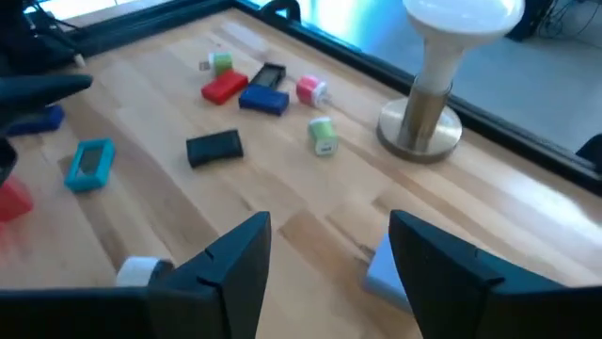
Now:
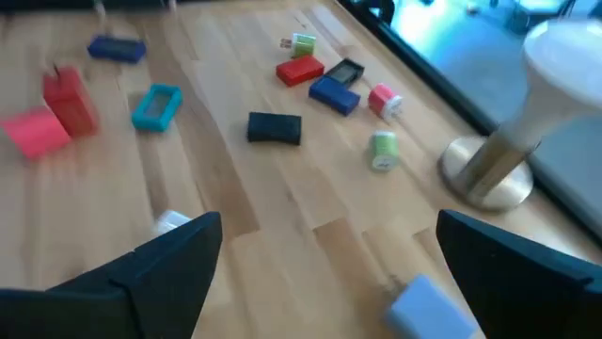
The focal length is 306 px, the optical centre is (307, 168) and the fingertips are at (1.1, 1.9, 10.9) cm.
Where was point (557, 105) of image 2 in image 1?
[452, 47]
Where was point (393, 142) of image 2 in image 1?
[329, 125]
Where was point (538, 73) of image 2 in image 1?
[425, 24]
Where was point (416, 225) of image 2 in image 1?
[372, 193]
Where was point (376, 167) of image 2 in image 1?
[321, 152]
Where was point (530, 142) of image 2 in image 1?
[444, 86]
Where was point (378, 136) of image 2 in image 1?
[313, 124]
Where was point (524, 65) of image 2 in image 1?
[410, 20]
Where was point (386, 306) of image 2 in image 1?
[363, 274]
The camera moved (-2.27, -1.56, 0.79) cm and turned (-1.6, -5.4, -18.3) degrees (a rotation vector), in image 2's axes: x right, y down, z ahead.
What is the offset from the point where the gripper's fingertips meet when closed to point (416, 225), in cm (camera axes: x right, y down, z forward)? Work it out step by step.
In image 1: (372, 193)
Lens distortion: small
Corrected for the turn = (372, 193) rotated by (1.6, 5.4, 18.3) degrees = (392, 209)
Shift in x = 392 − 416 = -24 px
Pixels from centre = 392 − 307 = 85 px
Depth = (focal length × move right − pixels from centre × move ahead) ÷ shift = (306 × (-2.27) − 85 × 0.79) ÷ (-24) = (-694.62 − 67.15) ÷ (-24) = -761.77 ÷ (-24) = 31.7 cm
Right of the camera = (x − centre x) × depth ÷ focal length = (416 − 307) × 31.7 ÷ 306 = 11.3 cm
Down from the camera = (y − centre y) × depth ÷ focal length = (225 − 168) × 31.7 ÷ 306 = 5.9 cm
From the fingertips = (right, down, depth) − fingertips = (11.3, 5.9, 31.7) − (1.1, 1.9, 10.9) = (10.2, 4.0, 20.8) cm
Between the fingers? no
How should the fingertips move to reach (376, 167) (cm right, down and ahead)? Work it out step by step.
In image 1: (321, 152)
Lens distortion: small
Corrected for the turn = (321, 152) rotated by (1.6, 5.4, 18.3) degrees = (355, 153)
Shift in x = 355 − 376 = -21 px
Pixels from centre = 355 − 307 = 48 px
Depth = (focal length × move right − pixels from centre × move ahead) ÷ shift = (306 × (-2.27) − 48 × 0.79) ÷ (-21) = (-694.62 − 37.92) ÷ (-21) = -732.54 ÷ (-21) = 34.9 cm
Right of the camera = (x − centre x) × depth ÷ focal length = (376 − 307) × 34.9 ÷ 306 = 7.9 cm
Down from the camera = (y − centre y) × depth ÷ focal length = (167 − 168) × 34.9 ÷ 306 = -0.1 cm
From the fingertips = (right, down, depth) − fingertips = (7.9, -0.1, 34.9) − (1.1, 1.9, 10.9) = (6.8, -2.0, 24.0) cm
Between the fingers? no
